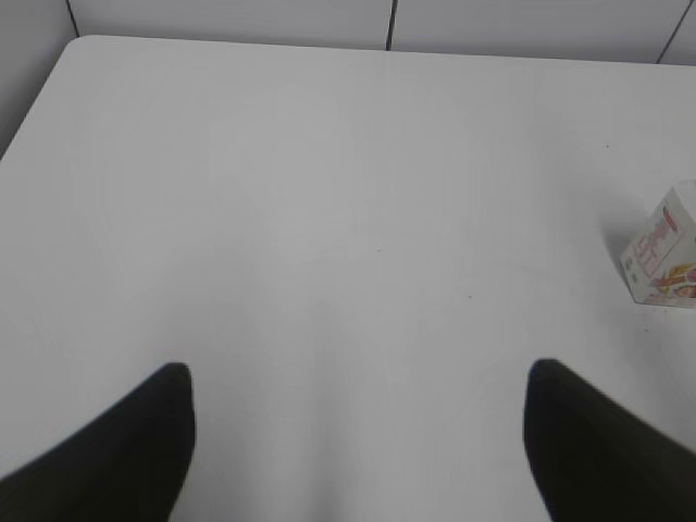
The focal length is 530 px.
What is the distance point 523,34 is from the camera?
2.212ft

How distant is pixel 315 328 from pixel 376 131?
0.247m

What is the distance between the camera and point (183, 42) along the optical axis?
0.653 m

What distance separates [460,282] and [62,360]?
0.301 metres

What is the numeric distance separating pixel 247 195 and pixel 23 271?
188mm

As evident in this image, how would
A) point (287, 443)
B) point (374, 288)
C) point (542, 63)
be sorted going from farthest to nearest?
point (542, 63), point (374, 288), point (287, 443)

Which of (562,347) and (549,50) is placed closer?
(562,347)

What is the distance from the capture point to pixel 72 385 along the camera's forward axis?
365 mm

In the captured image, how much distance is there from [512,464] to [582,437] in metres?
0.279

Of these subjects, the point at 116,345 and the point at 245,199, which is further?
the point at 245,199

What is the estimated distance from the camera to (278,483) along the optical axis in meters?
0.330

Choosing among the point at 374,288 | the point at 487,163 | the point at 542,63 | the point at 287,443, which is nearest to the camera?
the point at 287,443

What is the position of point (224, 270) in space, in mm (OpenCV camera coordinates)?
(-100, 22, 434)

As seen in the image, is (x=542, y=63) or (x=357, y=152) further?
(x=542, y=63)

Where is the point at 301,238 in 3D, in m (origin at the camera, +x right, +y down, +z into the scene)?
(-0.040, -0.004, 0.459)

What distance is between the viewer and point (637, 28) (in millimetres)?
672

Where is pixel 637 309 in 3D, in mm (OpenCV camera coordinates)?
(229, 52, 427)

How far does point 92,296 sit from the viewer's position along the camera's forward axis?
0.412 metres

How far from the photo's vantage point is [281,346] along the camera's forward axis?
39.1cm

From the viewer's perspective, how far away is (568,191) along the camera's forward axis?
511mm

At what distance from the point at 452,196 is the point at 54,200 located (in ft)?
1.172

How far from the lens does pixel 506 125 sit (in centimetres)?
57.5

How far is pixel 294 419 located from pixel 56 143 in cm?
36.8
